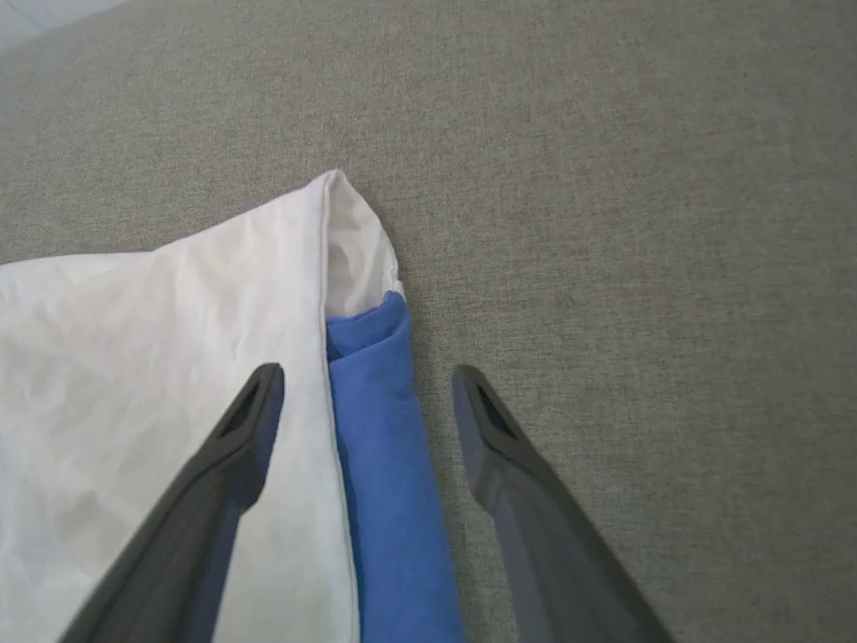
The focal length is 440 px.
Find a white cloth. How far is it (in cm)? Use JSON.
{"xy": [19, 387], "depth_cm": 17.6}
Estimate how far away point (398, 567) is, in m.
0.142
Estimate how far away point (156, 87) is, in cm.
27.2
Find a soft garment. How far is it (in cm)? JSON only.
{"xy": [408, 592], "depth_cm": 13.9}
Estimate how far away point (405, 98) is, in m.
0.216
